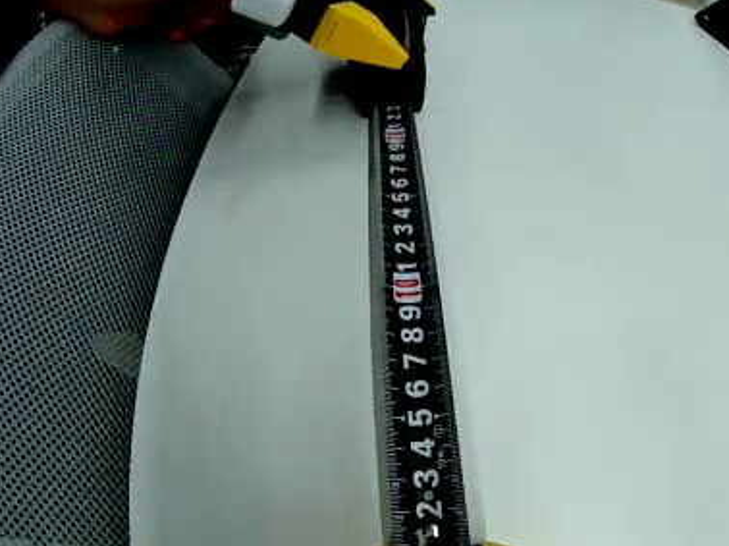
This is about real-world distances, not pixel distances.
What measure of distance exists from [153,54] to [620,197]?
354 millimetres

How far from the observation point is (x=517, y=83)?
24.2 cm

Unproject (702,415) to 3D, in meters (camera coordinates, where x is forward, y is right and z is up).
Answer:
(0.113, 0.133, -0.052)

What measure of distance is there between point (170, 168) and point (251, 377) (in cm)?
19.2

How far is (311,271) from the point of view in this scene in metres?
0.181

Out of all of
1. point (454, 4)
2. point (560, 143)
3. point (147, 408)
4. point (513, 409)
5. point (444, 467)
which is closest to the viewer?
point (444, 467)

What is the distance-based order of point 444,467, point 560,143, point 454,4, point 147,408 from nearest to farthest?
point 444,467, point 147,408, point 560,143, point 454,4

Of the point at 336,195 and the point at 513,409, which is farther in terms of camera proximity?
the point at 336,195

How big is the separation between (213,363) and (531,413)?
0.131 meters

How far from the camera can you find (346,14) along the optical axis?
0.600ft

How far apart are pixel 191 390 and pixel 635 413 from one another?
0.181m

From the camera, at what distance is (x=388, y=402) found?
12.3 cm

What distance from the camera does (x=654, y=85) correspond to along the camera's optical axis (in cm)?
23.3

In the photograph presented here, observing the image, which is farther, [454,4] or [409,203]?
[454,4]

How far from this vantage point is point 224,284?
18.7 cm

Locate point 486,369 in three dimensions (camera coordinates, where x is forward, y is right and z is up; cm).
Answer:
(14.3, 4.5, -3.5)

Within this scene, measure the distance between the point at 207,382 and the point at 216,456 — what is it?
0.032 meters

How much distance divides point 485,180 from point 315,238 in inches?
3.44

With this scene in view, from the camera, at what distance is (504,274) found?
16.4 centimetres

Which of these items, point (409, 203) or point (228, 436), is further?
point (409, 203)

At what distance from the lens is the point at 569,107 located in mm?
223

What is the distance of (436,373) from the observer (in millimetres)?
126

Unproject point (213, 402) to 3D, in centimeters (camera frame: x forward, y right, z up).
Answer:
(15.5, -6.4, -5.0)
